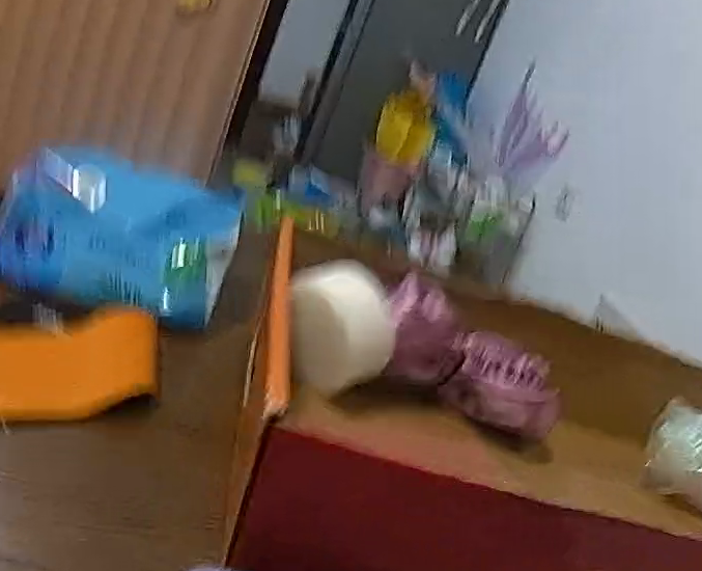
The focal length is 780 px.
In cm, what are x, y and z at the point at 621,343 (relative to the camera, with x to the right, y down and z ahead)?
(16.7, 3.2, 45.8)

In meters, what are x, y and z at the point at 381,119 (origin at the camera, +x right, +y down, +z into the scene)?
(0.110, -0.622, 2.858)

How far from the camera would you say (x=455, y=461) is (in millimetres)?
378

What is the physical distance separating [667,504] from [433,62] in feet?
9.19

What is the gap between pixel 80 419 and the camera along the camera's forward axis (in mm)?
303

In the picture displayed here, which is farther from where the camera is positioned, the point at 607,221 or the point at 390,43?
the point at 390,43

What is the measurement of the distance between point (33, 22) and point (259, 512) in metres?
0.37

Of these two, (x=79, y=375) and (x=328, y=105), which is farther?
(x=328, y=105)

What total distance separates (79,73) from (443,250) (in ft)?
5.87

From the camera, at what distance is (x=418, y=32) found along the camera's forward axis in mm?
2972

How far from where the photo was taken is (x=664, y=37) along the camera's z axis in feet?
5.68

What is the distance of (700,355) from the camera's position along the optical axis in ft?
4.27

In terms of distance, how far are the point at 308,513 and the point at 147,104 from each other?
335 mm

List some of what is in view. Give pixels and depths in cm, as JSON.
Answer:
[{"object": "red cardboard box", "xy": [563, 556], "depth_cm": 23.6}, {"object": "peach suitcase", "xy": [45, 27], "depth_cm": 44.8}, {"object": "blue packet", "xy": [117, 240], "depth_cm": 39.7}]

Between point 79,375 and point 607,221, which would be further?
point 607,221

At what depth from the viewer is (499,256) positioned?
217.7cm

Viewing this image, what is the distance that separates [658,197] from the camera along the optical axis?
5.196ft

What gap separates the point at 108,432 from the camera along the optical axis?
0.30 meters
